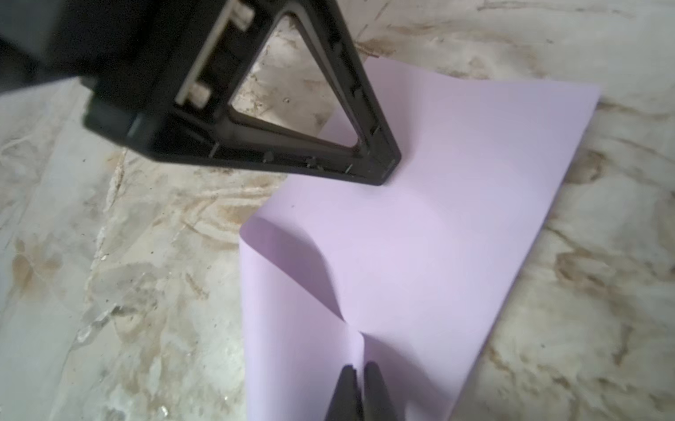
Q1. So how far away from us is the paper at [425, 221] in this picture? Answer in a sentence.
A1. The z-distance from the camera to the paper at [425, 221] is 4.2 inches.

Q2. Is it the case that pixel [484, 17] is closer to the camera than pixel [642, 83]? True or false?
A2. false

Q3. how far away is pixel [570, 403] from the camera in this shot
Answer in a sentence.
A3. The z-distance from the camera to pixel [570, 403] is 3.0 inches.

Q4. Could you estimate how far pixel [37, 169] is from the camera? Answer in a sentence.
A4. In this image, the depth of pixel [37, 169] is roughly 9.3 inches.

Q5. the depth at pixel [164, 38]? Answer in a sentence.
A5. The depth of pixel [164, 38] is 2.7 inches.

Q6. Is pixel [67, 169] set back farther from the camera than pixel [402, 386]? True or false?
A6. true

